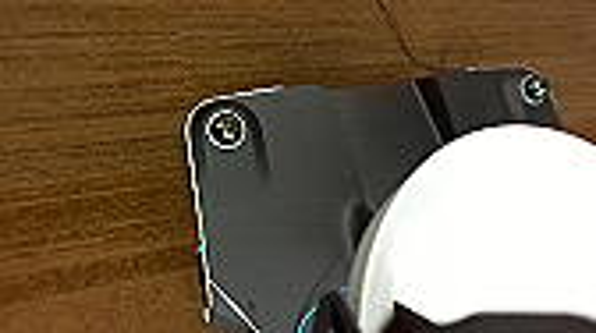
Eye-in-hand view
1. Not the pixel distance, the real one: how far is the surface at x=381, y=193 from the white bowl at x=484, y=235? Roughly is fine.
About 368 millimeters.
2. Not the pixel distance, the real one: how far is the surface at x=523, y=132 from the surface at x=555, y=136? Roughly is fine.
About 15 millimeters.
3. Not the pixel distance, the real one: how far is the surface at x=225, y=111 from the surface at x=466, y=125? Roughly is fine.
About 392 millimeters.
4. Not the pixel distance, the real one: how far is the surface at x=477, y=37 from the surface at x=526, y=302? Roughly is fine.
About 782 millimeters.
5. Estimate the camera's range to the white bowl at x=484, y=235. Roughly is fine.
About 138 millimeters.
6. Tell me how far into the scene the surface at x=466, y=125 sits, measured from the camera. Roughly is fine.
About 536 millimeters.
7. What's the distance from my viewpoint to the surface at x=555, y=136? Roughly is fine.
About 135 millimeters.
